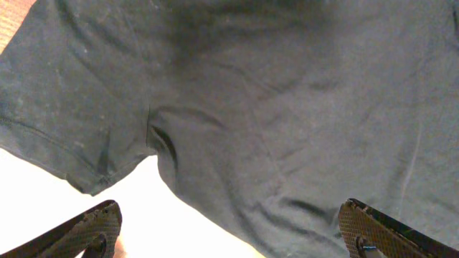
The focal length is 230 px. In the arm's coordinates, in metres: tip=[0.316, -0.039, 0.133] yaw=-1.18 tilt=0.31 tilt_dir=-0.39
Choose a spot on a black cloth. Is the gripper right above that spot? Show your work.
Black cloth: at (285, 97)
Spot straight below the gripper: (199, 129)
Offset right in the image: about 0.090 m
Offset up in the image: about 0.031 m
Image right, in the arm's axes = (cos(yaw), sin(yaw)) = (cos(-1.18), sin(-1.18)) = (0.381, -0.925)
Image up, in the arm's axes = (-sin(yaw), cos(yaw)) = (0.925, 0.381)
Move = offset right * image right + offset up * image up = 0.090 * (0.381, -0.925) + 0.031 * (0.925, 0.381) = (0.063, -0.071) m
Goal = tip + move = (0.316, -0.039) + (0.063, -0.071) = (0.379, -0.110) m
Distance to move = sqrt(0.063^2 + (-0.071)^2) = 0.095 m
Lined up (within 0.02 m)? 0.095 >= 0.02, so no
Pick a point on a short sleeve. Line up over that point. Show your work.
Short sleeve: at (74, 107)
Spot straight below the gripper: (199, 129)
Offset right in the image: about -0.110 m
Offset up in the image: about 0.025 m
Image right, in the arm's axes = (cos(yaw), sin(yaw)) = (cos(-1.18), sin(-1.18)) = (0.381, -0.925)
Image up, in the arm's axes = (-sin(yaw), cos(yaw)) = (0.925, 0.381)
Move = offset right * image right + offset up * image up = -0.110 * (0.381, -0.925) + 0.025 * (0.925, 0.381) = (-0.019, 0.111) m
Goal = tip + move = (0.316, -0.039) + (-0.019, 0.111) = (0.297, 0.072) m
Distance to move = sqrt((-0.019)^2 + 0.111^2) = 0.113 m
Lined up before moving (within 0.02 m)? 0.113 >= 0.02, so no
